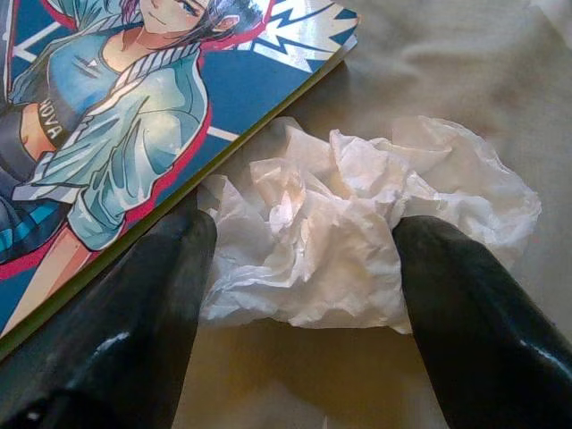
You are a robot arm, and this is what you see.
> How far is the crumpled white tissue at (358,242) from me, looking through this camera in mm?
90 millimetres
> Camera distance of the spot at (139,105) in mm?
112 millimetres
> From where this photo was taken, how far away is the spot at (167,212) in mm?
115 millimetres
> Camera distance of the spot at (260,160) in mm?
125 millimetres
> Looking at this photo, is the spot at (535,177) farther from the camera than the spot at (153,113)? Answer yes or no.
yes
